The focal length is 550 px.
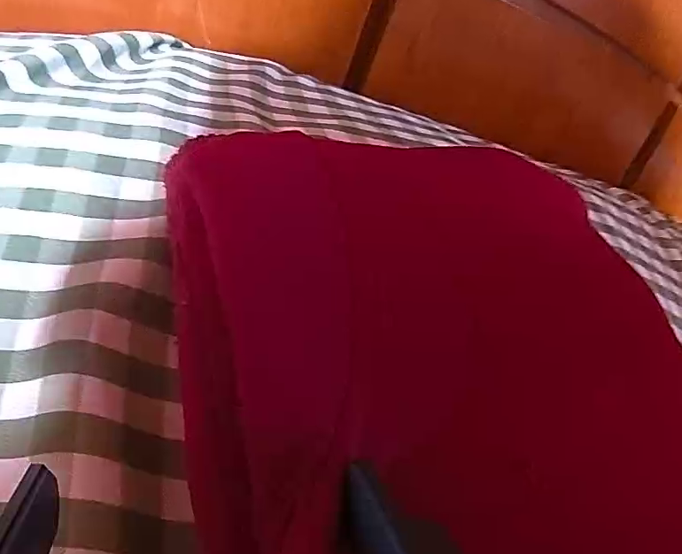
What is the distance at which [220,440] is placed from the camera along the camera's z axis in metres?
0.12

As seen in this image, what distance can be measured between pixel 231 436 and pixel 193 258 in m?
0.06

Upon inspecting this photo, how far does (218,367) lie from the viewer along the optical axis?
13.2 centimetres

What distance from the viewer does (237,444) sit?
12.1cm

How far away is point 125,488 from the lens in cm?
13.3

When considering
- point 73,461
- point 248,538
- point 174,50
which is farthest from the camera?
point 174,50

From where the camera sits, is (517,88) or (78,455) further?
(517,88)

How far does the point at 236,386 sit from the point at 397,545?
0.196ft

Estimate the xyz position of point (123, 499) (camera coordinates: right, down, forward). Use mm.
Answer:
(-57, 61, 131)

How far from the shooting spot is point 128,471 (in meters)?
0.14

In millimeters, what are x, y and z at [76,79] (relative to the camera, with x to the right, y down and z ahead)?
(-154, -127, 293)

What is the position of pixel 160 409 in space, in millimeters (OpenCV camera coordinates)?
(-56, 42, 162)

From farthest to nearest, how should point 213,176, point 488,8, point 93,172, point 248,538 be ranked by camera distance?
point 488,8
point 93,172
point 213,176
point 248,538

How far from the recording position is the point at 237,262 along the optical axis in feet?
0.50

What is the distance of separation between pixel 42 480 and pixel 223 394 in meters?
0.05

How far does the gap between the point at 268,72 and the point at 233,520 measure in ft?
1.23

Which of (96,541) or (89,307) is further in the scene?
(89,307)

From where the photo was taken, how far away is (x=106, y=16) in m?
0.40

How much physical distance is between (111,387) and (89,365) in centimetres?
1.0

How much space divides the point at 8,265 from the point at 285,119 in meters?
0.21

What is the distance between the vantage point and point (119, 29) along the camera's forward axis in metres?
0.41

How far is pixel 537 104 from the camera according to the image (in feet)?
1.76
